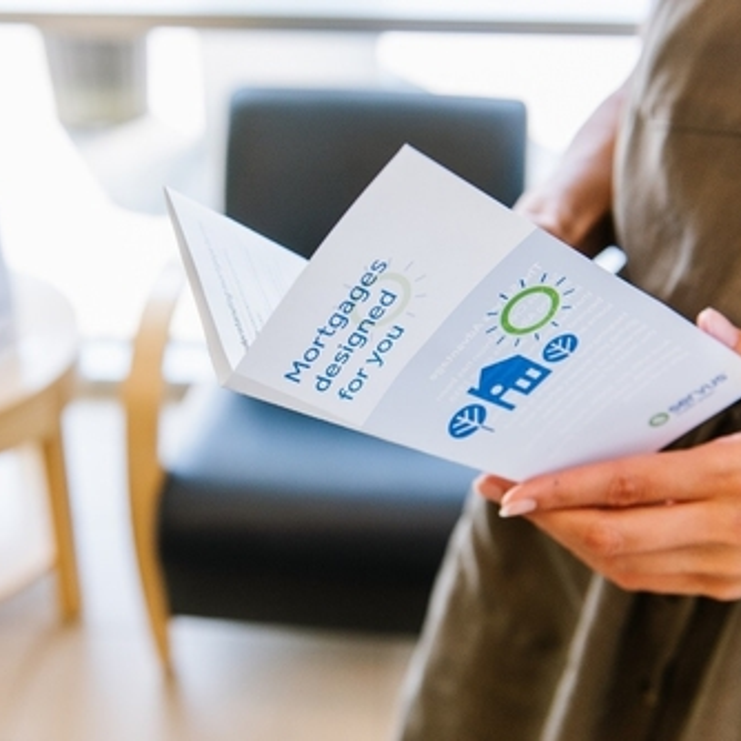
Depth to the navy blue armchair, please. Seen from the camera, the navy blue armchair lies at a depth of 2.33 m.
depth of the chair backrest The z-distance from the camera to the chair backrest is 2.60 m.
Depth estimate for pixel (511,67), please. Pixel (511,67) sits 2.91 m from the camera.
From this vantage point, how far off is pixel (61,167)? The depth of pixel (61,167) is 3.18 m.
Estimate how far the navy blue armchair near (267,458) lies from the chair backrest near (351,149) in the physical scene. The real-world distance between the chair backrest near (351,149) and the navy blue armchair near (267,458) is approximately 0.59 m.
